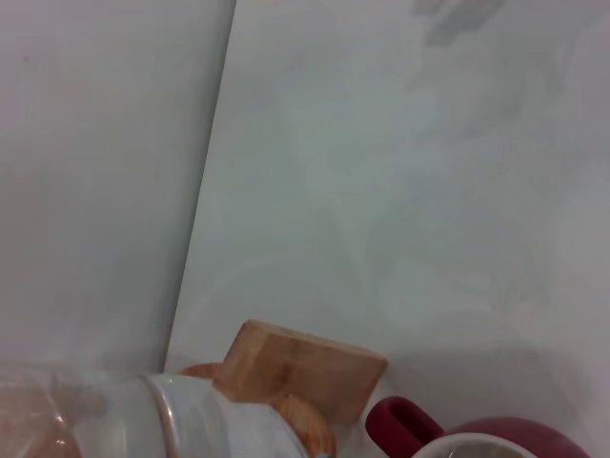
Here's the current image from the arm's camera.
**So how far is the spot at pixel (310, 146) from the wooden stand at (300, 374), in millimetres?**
About 194 mm apart.

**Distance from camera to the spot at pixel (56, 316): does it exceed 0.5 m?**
no

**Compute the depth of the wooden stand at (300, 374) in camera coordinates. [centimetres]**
The camera is 26.2 cm from the wooden stand at (300, 374).

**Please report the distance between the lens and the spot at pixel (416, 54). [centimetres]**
It's roughly 38.7 cm from the lens.

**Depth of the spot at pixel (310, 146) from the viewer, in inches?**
About 16.1 in from the camera.

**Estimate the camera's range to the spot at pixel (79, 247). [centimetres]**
37.2 cm or so.

